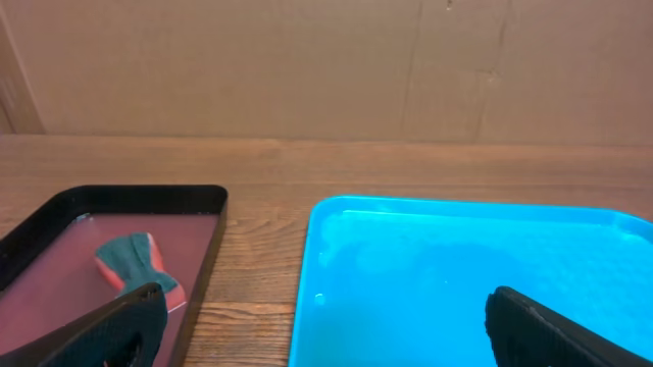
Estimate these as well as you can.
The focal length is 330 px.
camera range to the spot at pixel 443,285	31.4 cm
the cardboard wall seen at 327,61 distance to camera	55.0 cm
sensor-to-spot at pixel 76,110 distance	57.3 cm
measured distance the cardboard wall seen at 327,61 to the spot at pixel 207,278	39.6 cm
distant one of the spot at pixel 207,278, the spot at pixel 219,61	the spot at pixel 219,61
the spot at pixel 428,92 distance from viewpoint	58.0 cm
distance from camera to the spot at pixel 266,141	59.3 cm
